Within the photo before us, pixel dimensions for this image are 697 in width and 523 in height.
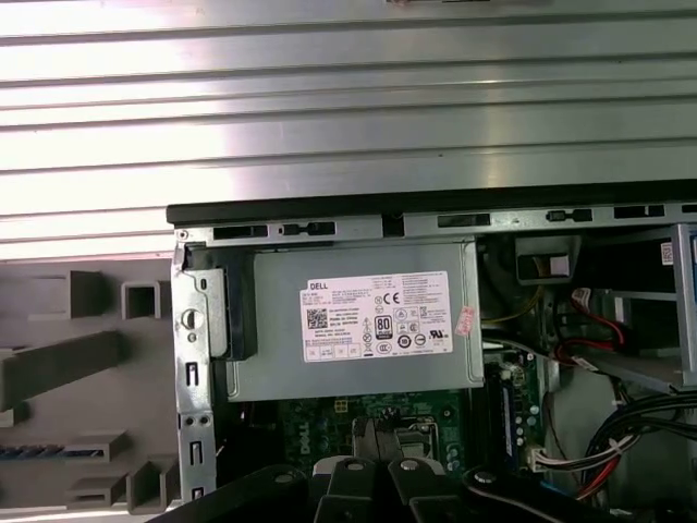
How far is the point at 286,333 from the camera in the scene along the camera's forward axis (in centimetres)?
22.3

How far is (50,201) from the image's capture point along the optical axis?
0.378 m

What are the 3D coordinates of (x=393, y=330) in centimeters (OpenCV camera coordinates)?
(2.4, 3.3, 22.4)

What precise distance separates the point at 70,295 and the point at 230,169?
0.163 metres

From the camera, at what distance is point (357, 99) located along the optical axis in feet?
1.262

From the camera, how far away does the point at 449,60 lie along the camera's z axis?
38.7cm

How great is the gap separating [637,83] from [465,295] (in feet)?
1.041

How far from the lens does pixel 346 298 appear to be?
224 mm

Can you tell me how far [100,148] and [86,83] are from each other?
0.201ft

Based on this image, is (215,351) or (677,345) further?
(677,345)

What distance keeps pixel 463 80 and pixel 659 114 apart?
181 mm

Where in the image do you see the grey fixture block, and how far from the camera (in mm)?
[65,360], 295 mm

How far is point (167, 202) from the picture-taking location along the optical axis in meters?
0.378

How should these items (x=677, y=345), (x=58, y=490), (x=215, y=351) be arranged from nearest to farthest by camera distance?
(x=215, y=351) → (x=677, y=345) → (x=58, y=490)

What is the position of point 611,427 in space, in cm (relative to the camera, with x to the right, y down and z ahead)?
(19.7, 11.9, 31.8)

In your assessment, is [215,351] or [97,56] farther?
[97,56]

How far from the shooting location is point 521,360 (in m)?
0.365

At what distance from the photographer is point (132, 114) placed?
38.1 cm
